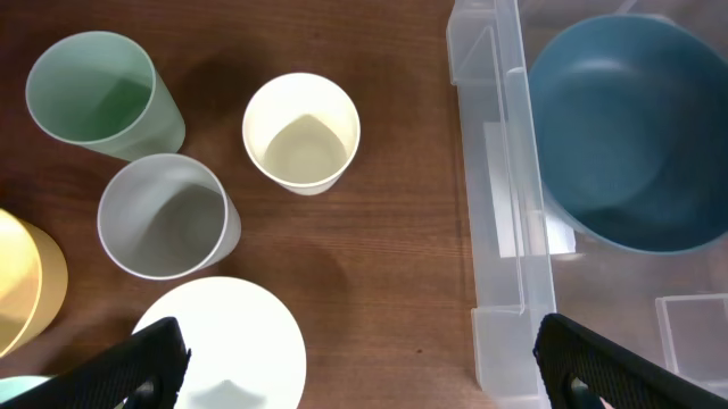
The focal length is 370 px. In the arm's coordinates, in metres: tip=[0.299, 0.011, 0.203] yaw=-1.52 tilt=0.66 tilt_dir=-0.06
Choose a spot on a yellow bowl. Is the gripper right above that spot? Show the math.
Yellow bowl: at (41, 260)
Going straight down, the gripper lands at: (341, 298)
Gap right in the image ≈ -0.203 m
Gap up in the image ≈ 0.025 m
Image right, in the arm's axes = (cos(yaw), sin(yaw)) = (cos(-1.52), sin(-1.52)) = (0.051, -0.999)
Image up, in the arm's axes = (-sin(yaw), cos(yaw)) = (0.999, 0.051)
Move = gap right · image right + gap up · image up = -0.203 · (0.051, -0.999) + 0.025 · (0.999, 0.051) = (0.015, 0.204) m
Goal = tip + move = (0.299, 0.011) + (0.015, 0.204) = (0.314, 0.215) m
Distance to move = √(0.015² + 0.204²) = 0.205 m
Lined up (within 0.02 m)? 0.205 ≥ 0.02, so no
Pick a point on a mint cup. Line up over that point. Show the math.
Mint cup: at (102, 107)
Going straight down, the gripper lands at: (341, 298)
Gap right in the image ≈ -0.190 m
Gap up in the image ≈ 0.145 m
Image right, in the arm's axes = (cos(yaw), sin(yaw)) = (cos(-1.52), sin(-1.52)) = (0.051, -0.999)
Image up, in the arm's axes = (-sin(yaw), cos(yaw)) = (0.999, 0.051)
Move = gap right · image right + gap up · image up = -0.190 · (0.051, -0.999) + 0.145 · (0.999, 0.051) = (0.135, 0.197) m
Goal = tip + move = (0.299, 0.011) + (0.135, 0.197) = (0.434, 0.208) m
Distance to move = √(0.135² + 0.197²) = 0.239 m
Lined up already (within 0.02 m)? 0.239 ≥ 0.02, so no
